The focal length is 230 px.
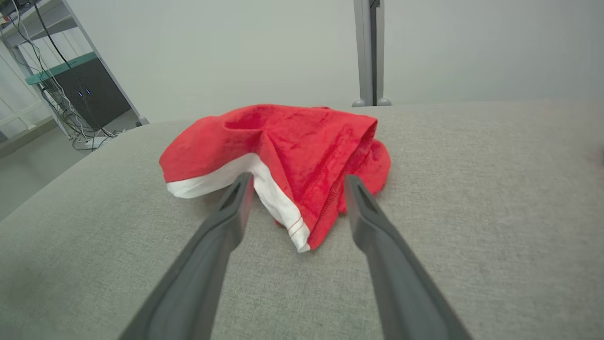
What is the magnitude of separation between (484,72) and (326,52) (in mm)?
386

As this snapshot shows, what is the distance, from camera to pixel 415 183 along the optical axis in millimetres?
225

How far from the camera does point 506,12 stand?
452 mm

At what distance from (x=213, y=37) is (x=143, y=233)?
2.134ft

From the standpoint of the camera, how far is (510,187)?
0.200 meters

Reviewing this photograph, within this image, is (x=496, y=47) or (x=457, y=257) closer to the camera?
(x=457, y=257)

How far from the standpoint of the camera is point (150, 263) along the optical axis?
221 millimetres

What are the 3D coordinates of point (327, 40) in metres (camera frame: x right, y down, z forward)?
(0.068, -0.331, 0.603)

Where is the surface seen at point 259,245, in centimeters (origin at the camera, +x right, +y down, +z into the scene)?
(-3.7, 7.1, 20.7)

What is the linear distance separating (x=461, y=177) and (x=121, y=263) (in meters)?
0.350

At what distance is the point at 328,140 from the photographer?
0.216 meters

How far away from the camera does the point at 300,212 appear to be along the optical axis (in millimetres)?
179

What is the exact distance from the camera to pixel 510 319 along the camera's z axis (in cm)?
13.2

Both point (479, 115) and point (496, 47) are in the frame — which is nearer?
point (479, 115)

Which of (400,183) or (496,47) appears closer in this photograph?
(400,183)

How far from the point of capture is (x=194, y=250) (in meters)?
0.068

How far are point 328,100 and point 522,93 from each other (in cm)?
47.9

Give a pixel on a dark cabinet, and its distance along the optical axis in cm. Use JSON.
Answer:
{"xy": [89, 89], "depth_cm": 172.9}
